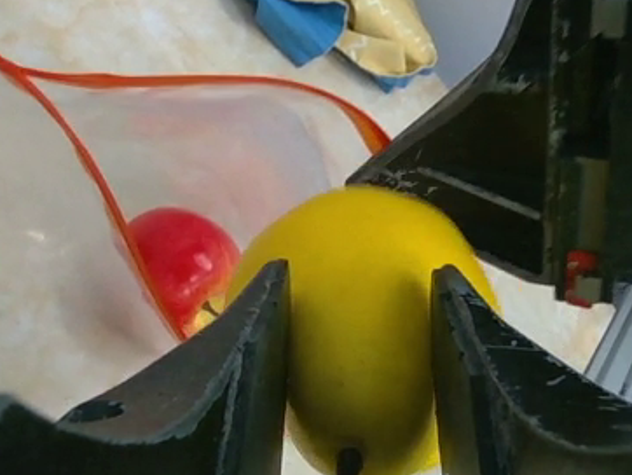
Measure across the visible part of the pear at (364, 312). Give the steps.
Actual span ≈ 6.7 cm
Endpoints: (321, 194), (423, 472)
Span in the image = √((423 - 321)² + (472 - 194)²) = 296 px
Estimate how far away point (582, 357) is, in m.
0.67
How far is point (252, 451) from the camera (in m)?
0.10
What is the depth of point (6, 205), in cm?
40.7
